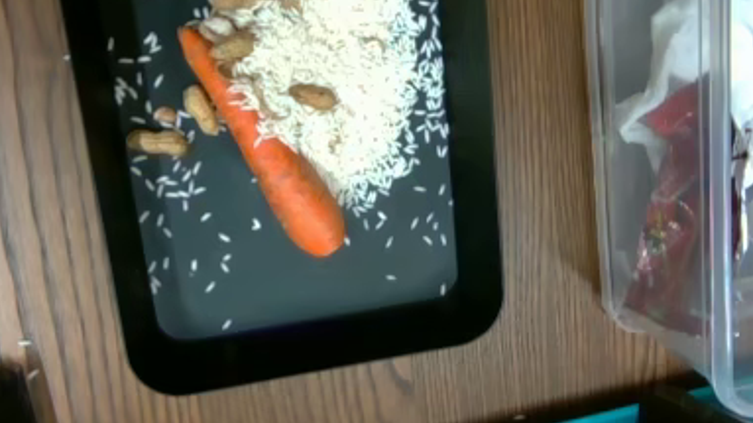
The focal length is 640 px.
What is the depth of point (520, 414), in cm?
38.2
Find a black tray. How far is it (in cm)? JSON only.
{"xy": [295, 313], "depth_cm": 34.5}
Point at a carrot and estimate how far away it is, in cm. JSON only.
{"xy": [303, 205], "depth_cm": 31.1}
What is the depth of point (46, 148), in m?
0.308
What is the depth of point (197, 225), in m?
0.326
